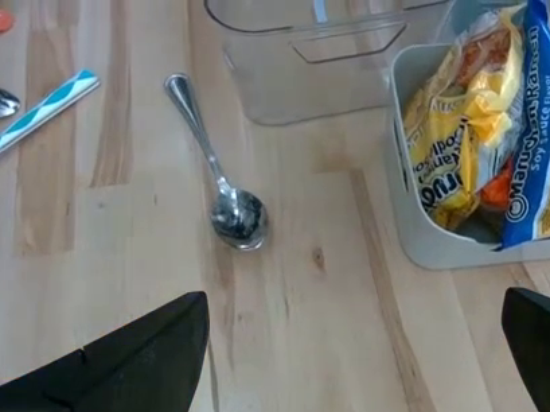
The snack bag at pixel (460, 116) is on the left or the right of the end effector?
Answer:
right
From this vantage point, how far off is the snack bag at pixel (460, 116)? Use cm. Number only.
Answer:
24.8
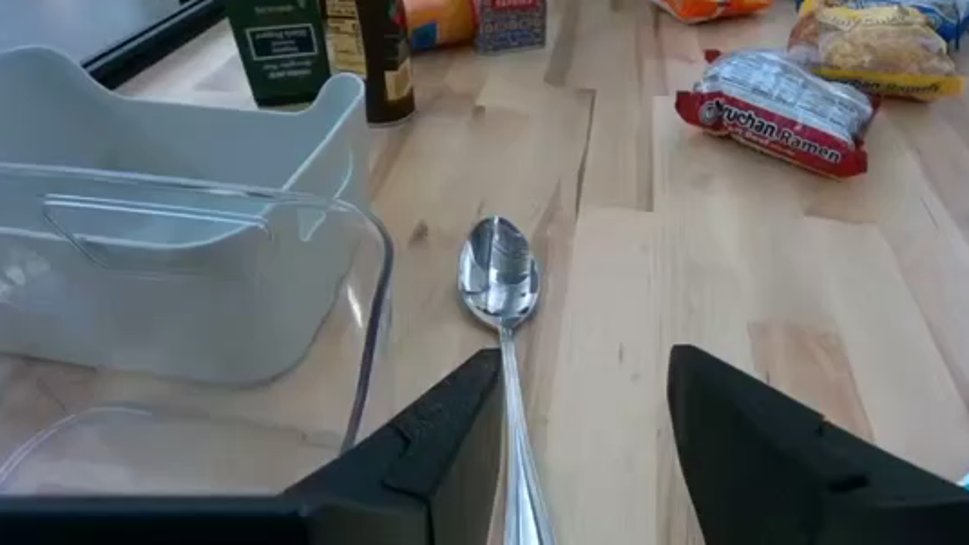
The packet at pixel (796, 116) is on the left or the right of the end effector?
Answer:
right
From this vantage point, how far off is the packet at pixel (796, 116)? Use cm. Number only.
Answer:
36.5
